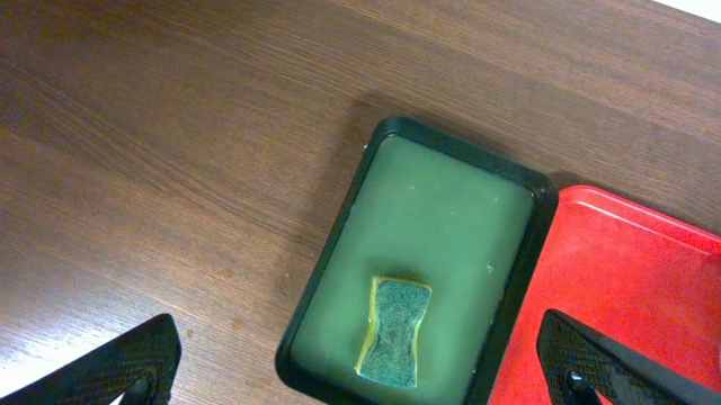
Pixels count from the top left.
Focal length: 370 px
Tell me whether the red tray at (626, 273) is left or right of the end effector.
For the red tray at (626, 273), it's right.
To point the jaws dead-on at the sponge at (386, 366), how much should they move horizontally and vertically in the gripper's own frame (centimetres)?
In gripper coordinates, pointing the fingers straight at the sponge at (386, 366) calls for a shift of 2.4 cm right and 20.5 cm down.
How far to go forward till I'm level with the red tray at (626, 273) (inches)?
Roughly 9.1 in.
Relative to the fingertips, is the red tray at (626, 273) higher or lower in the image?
In the image, the red tray at (626, 273) appears higher than the fingertips.
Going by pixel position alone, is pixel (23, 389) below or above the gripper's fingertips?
Pixel (23, 389) appears below the gripper's fingertips in the camera image.
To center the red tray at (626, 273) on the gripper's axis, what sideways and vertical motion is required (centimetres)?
It's 27.3 cm right and 15.7 cm down in the gripper's frame.
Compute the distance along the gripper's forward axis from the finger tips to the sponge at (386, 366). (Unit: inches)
Estimated 6.3 in.
